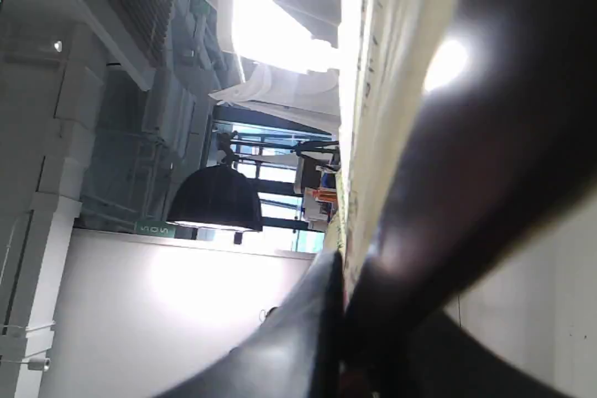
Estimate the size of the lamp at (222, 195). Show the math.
True size ≈ 56.9 cm
Edges: (176, 192), (259, 199)
Size in the image = √((259 - 176)² + (199 - 192)²) = 83 px
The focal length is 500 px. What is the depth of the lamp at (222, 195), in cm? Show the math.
Depth = focal length × true size / size in the image = 500 × 56.9 / 83 = 342.8 cm
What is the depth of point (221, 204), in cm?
350.5
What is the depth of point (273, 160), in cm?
414.6
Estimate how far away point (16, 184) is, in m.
3.488
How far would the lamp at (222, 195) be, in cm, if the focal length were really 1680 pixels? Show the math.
Depth = focal length × true size / size in the image = 1680 × 56.9 / 83 = 1151.7 cm
